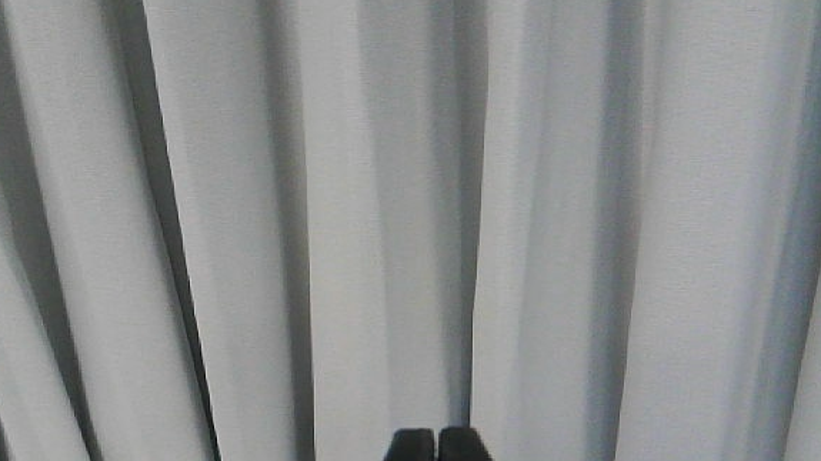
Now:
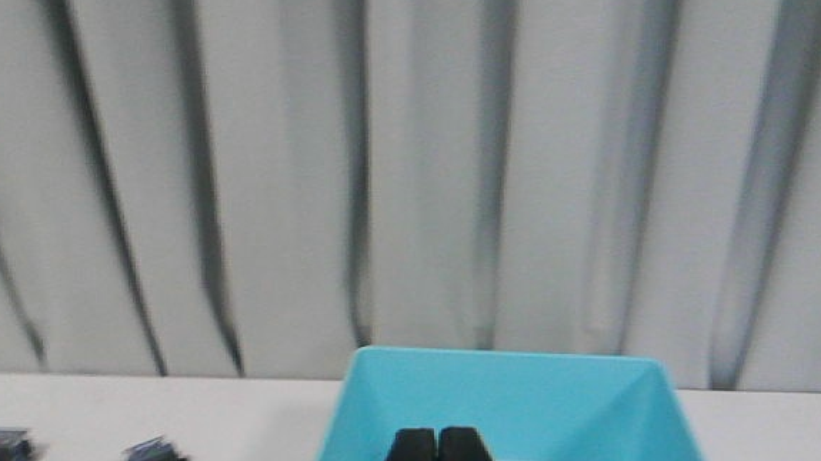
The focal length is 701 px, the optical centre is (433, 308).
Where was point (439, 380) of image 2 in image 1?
out of view
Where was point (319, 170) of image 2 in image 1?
hidden
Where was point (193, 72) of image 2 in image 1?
[296, 346]
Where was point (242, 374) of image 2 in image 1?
out of view
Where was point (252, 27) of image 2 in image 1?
[354, 318]
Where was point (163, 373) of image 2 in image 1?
out of view
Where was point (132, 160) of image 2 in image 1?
[234, 429]
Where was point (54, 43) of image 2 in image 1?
[169, 322]
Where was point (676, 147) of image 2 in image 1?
[808, 435]
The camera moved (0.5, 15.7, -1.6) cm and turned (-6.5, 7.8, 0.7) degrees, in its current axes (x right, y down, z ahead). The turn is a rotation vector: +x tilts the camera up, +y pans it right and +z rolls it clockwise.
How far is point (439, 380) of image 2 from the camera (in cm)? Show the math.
Same point in image 1: out of view, so can't triangulate
Estimated depth ≈ 55.7 cm
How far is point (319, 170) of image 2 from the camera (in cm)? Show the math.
Same point in image 1: hidden, so can't triangulate
Estimated depth ≈ 58.2 cm
